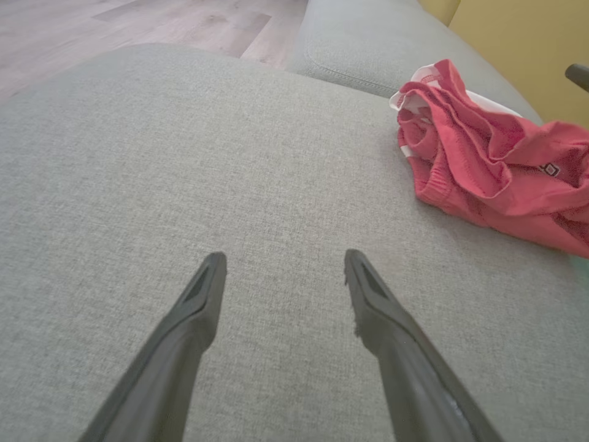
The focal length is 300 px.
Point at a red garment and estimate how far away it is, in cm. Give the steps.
Position in the image: (522, 177)
Edges: (485, 226), (536, 125)
Size in the image = sqrt((536 - 485)^2 + (226 - 125)^2) = 113 px
Physical size: about 7.1 cm
Distance = focal length * physical size / size in the image = 300 * 7.1 / 113 = 18.8 cm
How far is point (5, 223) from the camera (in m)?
0.159
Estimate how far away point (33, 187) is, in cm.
17.7
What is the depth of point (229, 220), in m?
0.184
